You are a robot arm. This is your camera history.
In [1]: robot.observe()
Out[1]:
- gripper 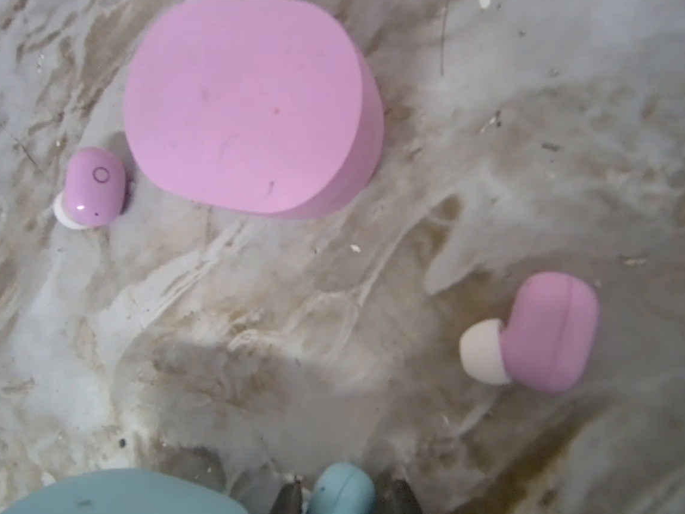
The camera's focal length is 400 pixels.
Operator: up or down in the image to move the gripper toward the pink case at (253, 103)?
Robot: Up.
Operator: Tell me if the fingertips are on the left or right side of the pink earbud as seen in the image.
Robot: Left.
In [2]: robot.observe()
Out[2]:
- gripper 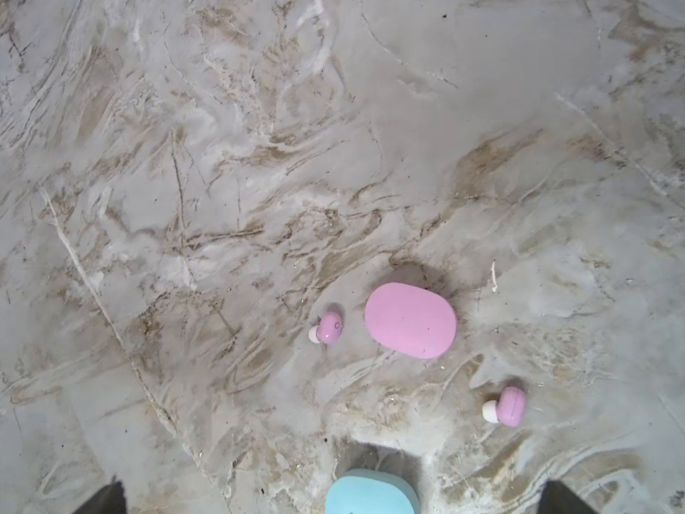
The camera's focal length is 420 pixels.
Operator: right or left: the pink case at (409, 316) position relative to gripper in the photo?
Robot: Right.
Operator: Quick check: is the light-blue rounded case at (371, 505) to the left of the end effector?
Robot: Nope.
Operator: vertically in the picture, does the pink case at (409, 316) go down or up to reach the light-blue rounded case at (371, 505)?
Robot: Down.
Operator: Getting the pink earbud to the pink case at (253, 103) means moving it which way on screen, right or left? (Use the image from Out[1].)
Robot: Left.
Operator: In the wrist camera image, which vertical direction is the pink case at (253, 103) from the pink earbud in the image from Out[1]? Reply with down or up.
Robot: Up.
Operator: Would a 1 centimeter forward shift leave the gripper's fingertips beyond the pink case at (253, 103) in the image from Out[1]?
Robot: Nope.
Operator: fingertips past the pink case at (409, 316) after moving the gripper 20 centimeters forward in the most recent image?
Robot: Yep.
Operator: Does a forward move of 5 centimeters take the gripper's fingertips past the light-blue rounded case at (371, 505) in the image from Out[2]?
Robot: Nope.
